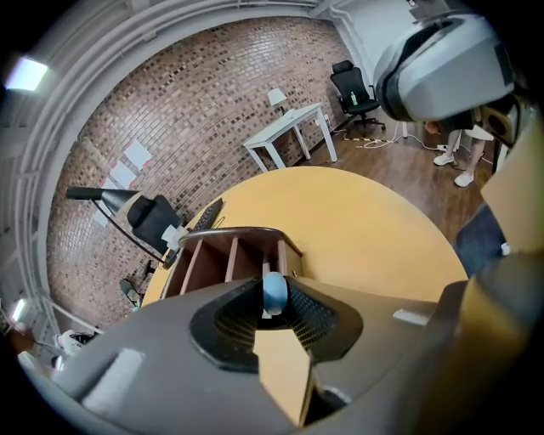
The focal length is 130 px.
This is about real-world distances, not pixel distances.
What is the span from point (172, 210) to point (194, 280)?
133.0 centimetres

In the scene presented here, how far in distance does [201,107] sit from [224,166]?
754 millimetres

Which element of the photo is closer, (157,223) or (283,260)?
(283,260)

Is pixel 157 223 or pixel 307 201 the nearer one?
pixel 307 201

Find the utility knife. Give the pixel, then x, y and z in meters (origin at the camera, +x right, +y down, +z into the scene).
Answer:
(274, 291), at (0.002, 0.062, 0.095)

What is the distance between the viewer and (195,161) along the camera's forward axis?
127.4cm

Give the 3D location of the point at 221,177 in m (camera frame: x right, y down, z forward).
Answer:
(-0.625, -0.467, 1.497)

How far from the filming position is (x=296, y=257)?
16.9 centimetres

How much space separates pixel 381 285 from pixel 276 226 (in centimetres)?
19.8

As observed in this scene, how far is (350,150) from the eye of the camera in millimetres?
1503

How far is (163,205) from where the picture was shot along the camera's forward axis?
1027 mm

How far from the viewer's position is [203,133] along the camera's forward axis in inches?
47.09

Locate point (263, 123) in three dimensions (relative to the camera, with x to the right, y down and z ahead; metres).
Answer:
(-0.103, -1.203, 1.464)

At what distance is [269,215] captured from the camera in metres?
0.295

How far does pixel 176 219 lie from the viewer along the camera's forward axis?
111.1 cm

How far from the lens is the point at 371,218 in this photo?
161 mm

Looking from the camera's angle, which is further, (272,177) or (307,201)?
(272,177)

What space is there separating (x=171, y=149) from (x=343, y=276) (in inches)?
67.54
